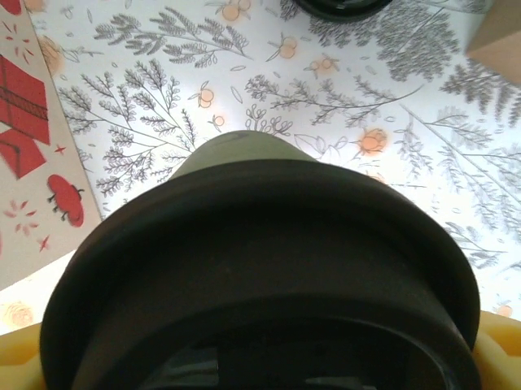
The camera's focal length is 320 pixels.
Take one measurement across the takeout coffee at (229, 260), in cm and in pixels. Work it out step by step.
Real span ≈ 7.4 cm
Endpoints: (71, 260), (467, 260)
Span in pixels = 467 − 71 = 396 px
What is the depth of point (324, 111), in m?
0.237
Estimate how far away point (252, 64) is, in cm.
23.0
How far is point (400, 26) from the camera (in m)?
0.229
